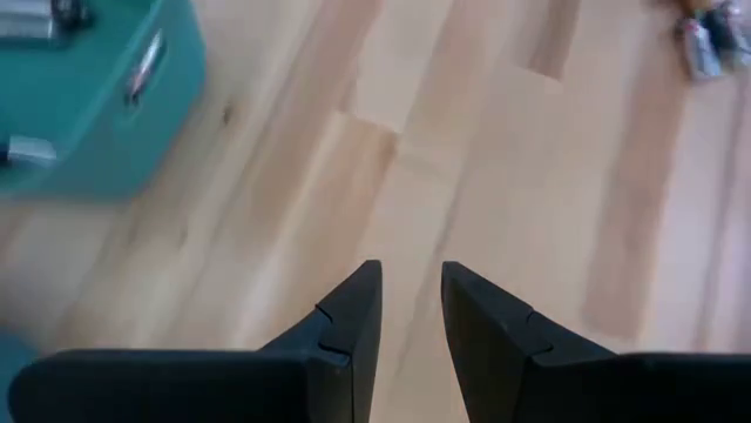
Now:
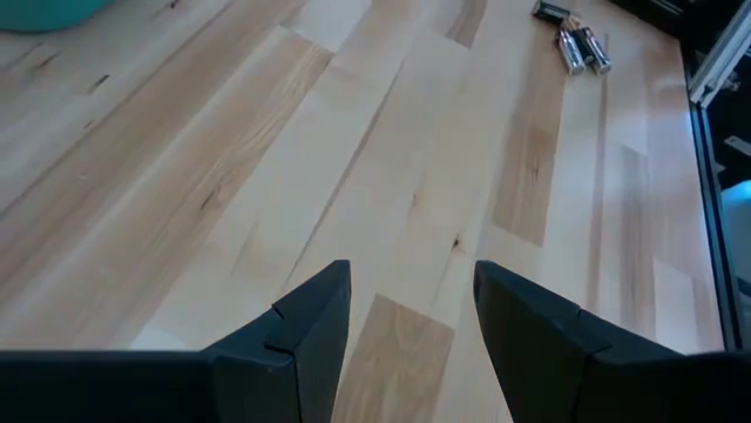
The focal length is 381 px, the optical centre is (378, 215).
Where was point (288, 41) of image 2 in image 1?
[348, 132]
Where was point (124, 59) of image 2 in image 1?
[198, 202]
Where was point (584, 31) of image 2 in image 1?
[725, 7]
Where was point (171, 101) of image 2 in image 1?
[248, 243]
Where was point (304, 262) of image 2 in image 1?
[392, 400]
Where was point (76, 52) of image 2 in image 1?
[156, 206]
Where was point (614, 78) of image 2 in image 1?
out of view
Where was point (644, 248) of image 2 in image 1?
out of view
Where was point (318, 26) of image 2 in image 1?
[378, 98]
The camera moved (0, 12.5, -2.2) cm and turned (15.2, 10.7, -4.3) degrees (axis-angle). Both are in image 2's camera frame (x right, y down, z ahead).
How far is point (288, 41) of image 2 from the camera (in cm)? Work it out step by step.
In image 1: (348, 132)
Lens distortion: small
Corrected for the turn = (348, 132) rotated by (-15.2, -10.7, 4.3) degrees = (278, 229)
Disparity in y = 229 - 41 = 188 px
Pixels from centre = 229 - 215 = 14 px
Depth = (focal length · move down - pixels from centre · move ahead) / disparity = (381 · 12.5 - 14 · (-2.2)) / 188 = (4762.5 - (-30.8)) / 188 = 4793.3 / 188 = 25.5 cm
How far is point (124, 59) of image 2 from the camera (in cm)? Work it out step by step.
In image 1: (198, 202)
Lens distortion: small
Corrected for the turn = (198, 202) rotated by (-15.2, -10.7, 4.3) degrees = (93, 291)
Disparity in y = 291 - 59 = 232 px
Pixels from centre = 291 - 215 = 76 px
Depth = (focal length · move down - pixels from centre · move ahead) / disparity = (381 · 12.5 - 76 · (-2.2)) / 232 = (4762.5 - (-167.2)) / 232 = 4929.7 / 232 = 21.2 cm
